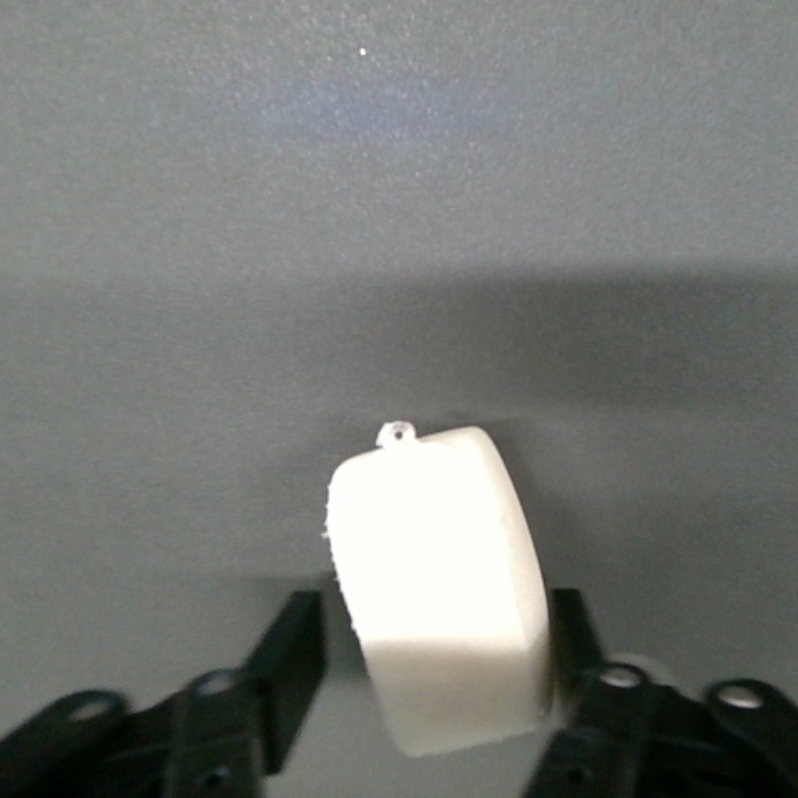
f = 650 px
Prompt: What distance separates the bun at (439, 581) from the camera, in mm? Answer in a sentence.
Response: The camera sees the bun at (439, 581) at a depth of 128 mm.

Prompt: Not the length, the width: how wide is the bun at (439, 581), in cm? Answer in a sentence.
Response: A grasp on the bun at (439, 581) requires a jaw opening of about 4 cm.

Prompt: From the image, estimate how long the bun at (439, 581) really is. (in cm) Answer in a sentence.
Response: Along its longest axis, the bun at (439, 581) measures 7 cm.

